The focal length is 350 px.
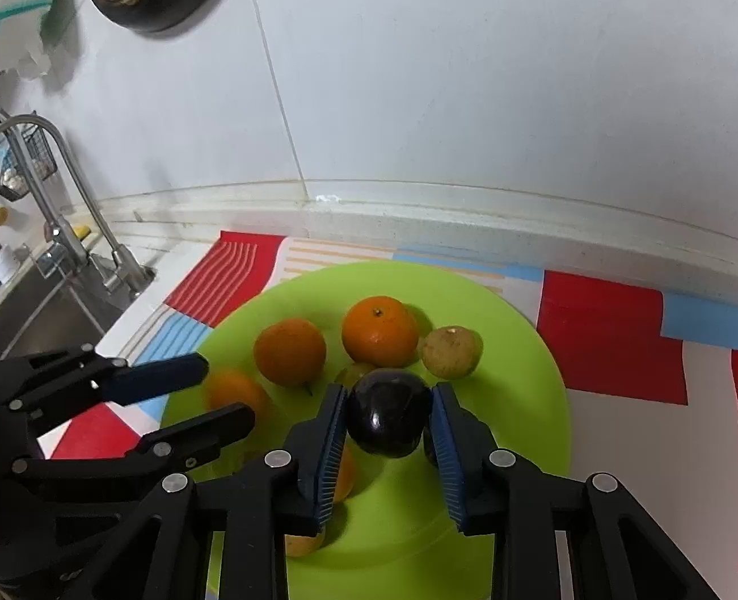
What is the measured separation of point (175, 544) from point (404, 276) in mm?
193

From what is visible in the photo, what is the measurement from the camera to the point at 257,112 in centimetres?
23.0

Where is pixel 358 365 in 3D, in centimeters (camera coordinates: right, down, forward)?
(-0.6, 3.3, 17.5)

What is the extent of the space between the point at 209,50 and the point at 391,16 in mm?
152

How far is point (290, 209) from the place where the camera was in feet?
0.895

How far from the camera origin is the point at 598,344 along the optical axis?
168 mm

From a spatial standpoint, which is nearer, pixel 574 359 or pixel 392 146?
pixel 574 359

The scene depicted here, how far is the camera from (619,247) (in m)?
0.171

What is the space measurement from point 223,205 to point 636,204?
34.0 cm

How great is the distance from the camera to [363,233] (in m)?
0.253

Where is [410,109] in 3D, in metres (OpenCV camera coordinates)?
(0.024, -0.115, 0.188)

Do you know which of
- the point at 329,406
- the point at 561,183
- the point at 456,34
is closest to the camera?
the point at 329,406

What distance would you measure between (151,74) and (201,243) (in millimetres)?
195

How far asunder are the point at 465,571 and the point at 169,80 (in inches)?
15.61

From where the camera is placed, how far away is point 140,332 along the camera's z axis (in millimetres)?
242

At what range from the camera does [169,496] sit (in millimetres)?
60

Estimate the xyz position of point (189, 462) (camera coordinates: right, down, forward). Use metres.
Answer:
(-0.069, 0.061, 0.109)

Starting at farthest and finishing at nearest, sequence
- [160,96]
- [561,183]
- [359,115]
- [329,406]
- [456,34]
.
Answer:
[160,96]
[359,115]
[561,183]
[456,34]
[329,406]

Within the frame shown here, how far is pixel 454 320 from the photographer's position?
191 mm

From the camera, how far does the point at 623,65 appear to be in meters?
0.111

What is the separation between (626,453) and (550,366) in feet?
0.208

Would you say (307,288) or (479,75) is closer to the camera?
(479,75)

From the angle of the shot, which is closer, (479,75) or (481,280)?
(479,75)
